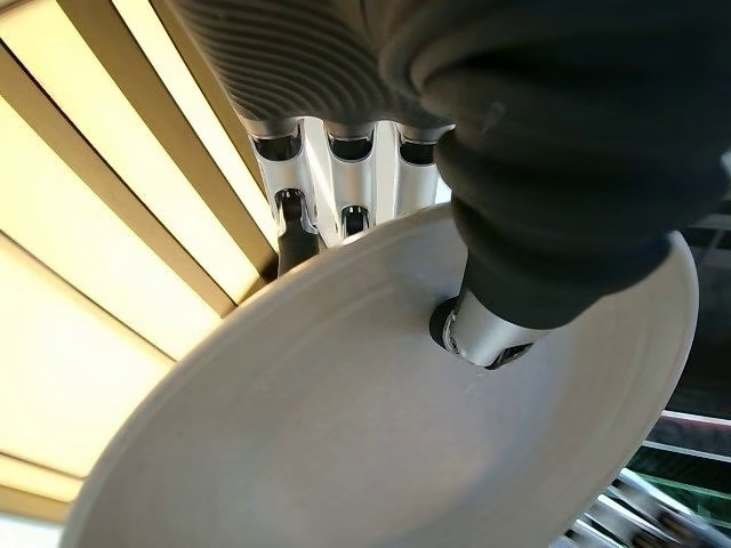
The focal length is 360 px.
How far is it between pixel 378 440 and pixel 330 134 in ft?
0.387

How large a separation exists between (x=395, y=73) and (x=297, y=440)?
111 millimetres

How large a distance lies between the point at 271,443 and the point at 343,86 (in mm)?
105

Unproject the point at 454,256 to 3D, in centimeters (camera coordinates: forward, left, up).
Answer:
(9.8, -2.2, 1.1)

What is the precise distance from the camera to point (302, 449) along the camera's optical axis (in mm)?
126

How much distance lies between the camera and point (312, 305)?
87 millimetres

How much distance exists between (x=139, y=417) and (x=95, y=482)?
1.8cm

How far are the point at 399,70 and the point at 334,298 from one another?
0.050 m

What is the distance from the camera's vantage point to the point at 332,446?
0.441 feet

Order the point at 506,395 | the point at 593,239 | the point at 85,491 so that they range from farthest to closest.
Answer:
the point at 506,395
the point at 85,491
the point at 593,239

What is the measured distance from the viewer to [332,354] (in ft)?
0.345

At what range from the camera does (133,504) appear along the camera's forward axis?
8.8cm

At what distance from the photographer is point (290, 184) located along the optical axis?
0.140m

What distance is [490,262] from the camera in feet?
0.229

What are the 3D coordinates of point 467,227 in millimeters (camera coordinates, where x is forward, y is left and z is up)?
(71, -19, 13)

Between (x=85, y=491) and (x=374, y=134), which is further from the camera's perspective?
(x=374, y=134)

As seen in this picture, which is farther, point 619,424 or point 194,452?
point 619,424

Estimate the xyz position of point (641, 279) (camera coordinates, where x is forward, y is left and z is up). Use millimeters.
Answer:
(66, -49, 3)

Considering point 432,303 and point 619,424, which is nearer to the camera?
point 432,303

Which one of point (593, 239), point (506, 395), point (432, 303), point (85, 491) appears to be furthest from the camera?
point (506, 395)

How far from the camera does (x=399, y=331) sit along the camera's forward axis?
11.4 cm

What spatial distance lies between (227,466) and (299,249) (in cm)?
7.9

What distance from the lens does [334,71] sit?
75 mm
